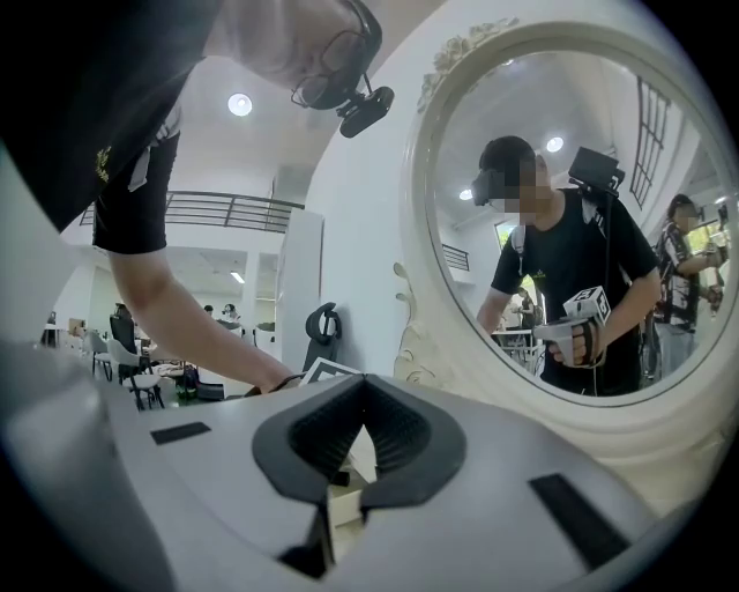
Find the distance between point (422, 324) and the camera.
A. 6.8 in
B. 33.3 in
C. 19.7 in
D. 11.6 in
D. 11.6 in
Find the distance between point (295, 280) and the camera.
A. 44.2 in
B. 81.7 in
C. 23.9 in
A. 44.2 in
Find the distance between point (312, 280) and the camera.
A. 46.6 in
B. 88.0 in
A. 46.6 in
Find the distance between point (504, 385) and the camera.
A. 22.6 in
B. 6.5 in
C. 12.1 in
B. 6.5 in
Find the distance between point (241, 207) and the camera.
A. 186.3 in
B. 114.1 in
B. 114.1 in
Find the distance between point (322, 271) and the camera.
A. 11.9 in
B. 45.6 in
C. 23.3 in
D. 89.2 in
B. 45.6 in
